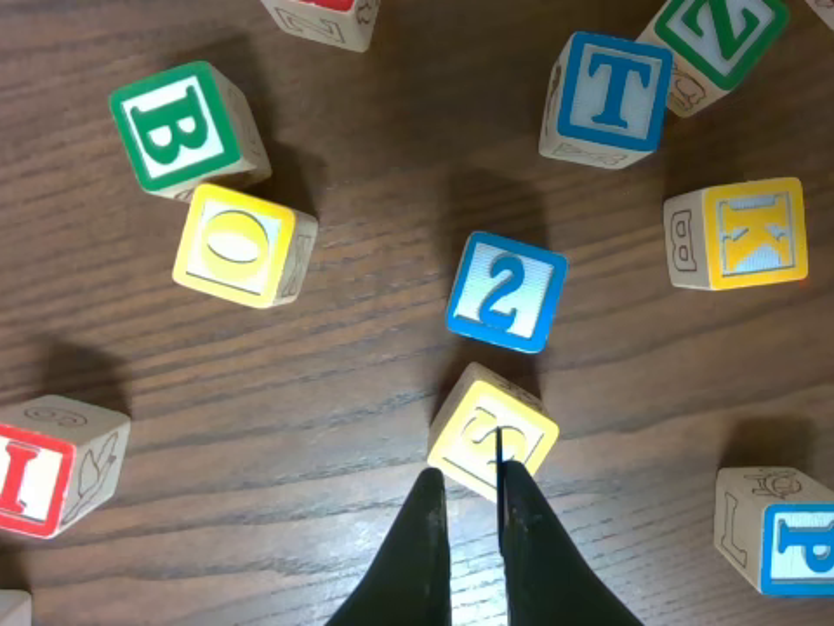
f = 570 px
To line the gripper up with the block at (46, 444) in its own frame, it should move 12.1 cm to the left and 3.2 cm down.
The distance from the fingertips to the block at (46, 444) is 13.8 cm.
